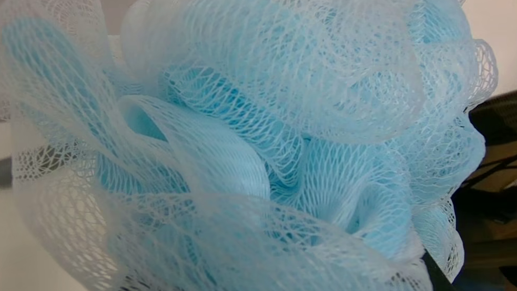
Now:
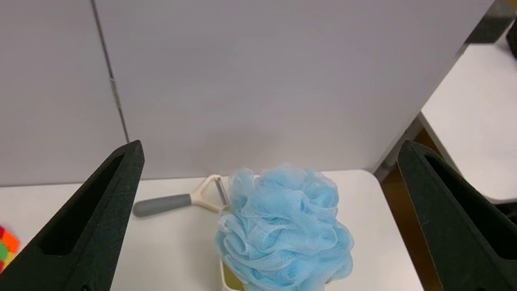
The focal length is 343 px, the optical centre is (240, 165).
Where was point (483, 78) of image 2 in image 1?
out of view
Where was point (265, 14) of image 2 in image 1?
out of view
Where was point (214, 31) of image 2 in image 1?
out of view
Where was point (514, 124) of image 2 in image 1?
out of view
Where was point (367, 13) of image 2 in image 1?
out of view
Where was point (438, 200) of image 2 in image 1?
on the gripper
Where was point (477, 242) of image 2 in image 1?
on the gripper
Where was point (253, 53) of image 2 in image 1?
out of view
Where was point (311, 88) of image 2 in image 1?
out of view
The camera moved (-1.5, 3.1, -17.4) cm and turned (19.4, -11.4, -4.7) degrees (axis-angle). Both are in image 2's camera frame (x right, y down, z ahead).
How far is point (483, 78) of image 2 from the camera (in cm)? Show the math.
Match in image 1: out of view, so can't triangulate
Estimated depth ≈ 85.4 cm
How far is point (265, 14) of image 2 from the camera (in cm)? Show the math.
Match in image 1: out of view, so can't triangulate
Estimated depth ≈ 35.1 cm
